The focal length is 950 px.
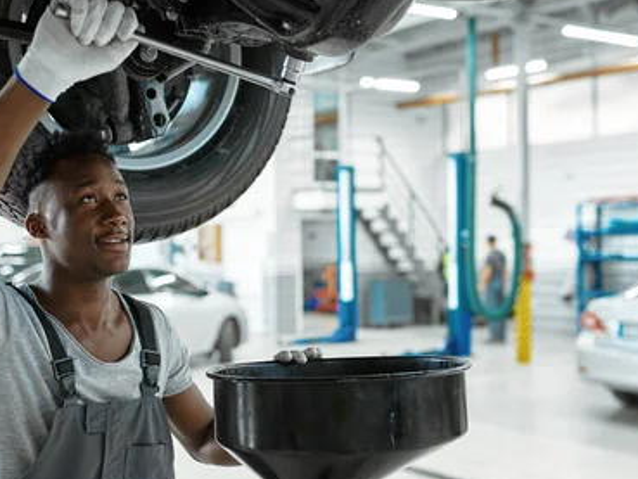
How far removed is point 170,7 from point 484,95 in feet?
51.3

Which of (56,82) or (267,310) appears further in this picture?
(267,310)

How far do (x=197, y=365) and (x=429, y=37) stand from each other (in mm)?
6463

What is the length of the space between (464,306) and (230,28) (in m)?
8.40

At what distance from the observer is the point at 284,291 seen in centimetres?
1274

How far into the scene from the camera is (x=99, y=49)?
1.39 m

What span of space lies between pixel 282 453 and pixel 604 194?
13770mm

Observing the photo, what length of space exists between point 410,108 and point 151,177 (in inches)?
626

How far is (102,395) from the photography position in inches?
63.2

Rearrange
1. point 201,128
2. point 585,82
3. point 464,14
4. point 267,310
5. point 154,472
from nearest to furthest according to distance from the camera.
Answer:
point 154,472
point 201,128
point 464,14
point 267,310
point 585,82

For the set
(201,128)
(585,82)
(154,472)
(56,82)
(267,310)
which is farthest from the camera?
(585,82)

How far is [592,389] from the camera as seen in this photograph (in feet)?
24.7

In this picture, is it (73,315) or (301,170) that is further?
(301,170)

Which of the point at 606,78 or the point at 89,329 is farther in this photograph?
the point at 606,78

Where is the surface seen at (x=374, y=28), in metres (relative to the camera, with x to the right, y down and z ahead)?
(0.08, -0.31, 1.39)

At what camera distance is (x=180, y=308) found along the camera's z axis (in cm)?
892

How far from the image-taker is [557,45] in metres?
15.0

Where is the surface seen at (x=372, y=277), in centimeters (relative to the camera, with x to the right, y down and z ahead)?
(93, 66, 1656)

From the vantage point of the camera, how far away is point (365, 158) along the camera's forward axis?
17.1m

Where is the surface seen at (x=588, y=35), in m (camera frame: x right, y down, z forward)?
(2.89, -2.19, 10.38)

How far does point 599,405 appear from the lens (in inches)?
267

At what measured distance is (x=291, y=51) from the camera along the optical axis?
1.56 m

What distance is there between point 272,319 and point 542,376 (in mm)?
4925
